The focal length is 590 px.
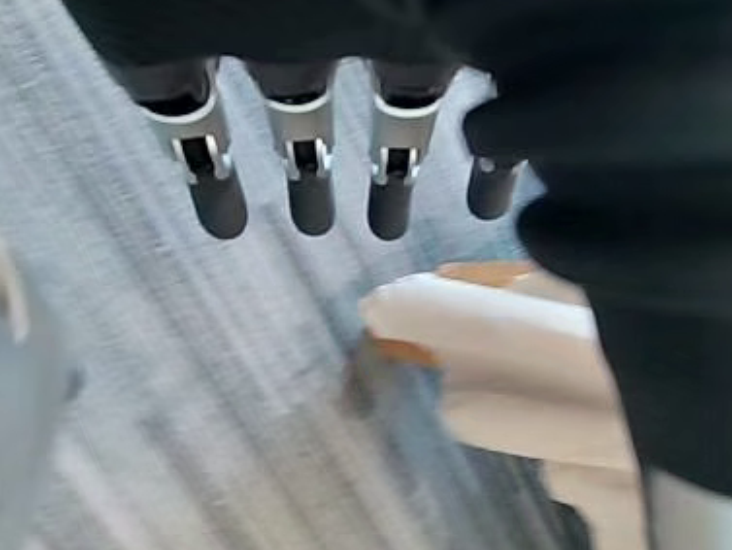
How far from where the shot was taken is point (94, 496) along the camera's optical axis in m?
0.569

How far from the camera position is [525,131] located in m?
0.066

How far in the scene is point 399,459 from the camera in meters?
0.724

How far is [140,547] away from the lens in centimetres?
59.2

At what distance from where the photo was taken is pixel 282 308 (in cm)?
64.4

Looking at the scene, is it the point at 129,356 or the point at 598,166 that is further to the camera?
the point at 129,356

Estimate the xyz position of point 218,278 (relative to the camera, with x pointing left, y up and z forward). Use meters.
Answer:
(0.155, -0.004, 0.608)

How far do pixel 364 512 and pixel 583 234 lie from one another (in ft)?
2.302

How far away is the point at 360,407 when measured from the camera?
697 mm

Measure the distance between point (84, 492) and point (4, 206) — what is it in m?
0.282

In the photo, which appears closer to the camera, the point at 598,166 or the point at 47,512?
the point at 598,166

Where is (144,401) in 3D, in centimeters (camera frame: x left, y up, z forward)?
(22.4, -12.7, 58.4)

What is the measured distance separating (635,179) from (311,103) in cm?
10.3

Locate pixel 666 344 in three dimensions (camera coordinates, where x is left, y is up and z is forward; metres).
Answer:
(-0.034, -0.008, 0.067)

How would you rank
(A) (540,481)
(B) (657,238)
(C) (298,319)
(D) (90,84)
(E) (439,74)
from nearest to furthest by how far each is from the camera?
(B) (657,238), (E) (439,74), (D) (90,84), (C) (298,319), (A) (540,481)

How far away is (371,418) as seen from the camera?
70.5 cm

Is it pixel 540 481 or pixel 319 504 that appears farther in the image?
pixel 540 481

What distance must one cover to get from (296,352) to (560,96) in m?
0.611

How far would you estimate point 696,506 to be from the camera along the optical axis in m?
0.072

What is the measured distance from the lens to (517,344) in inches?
19.77

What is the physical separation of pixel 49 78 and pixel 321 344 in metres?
0.378

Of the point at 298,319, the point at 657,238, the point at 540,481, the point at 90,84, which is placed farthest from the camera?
the point at 540,481

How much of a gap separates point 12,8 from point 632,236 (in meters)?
0.598
